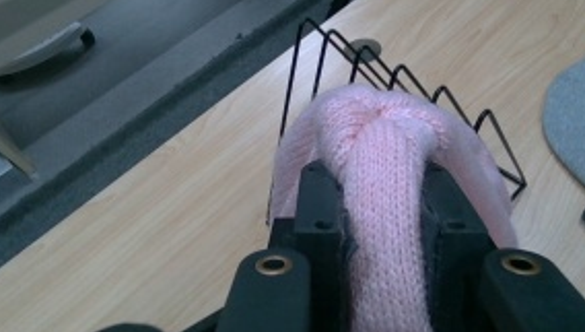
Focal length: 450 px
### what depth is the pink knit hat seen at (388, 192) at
~0.091 m.

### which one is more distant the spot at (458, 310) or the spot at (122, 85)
The spot at (122, 85).

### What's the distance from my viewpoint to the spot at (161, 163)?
~0.519 m.

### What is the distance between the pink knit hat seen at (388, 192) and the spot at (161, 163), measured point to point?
~0.460 m.

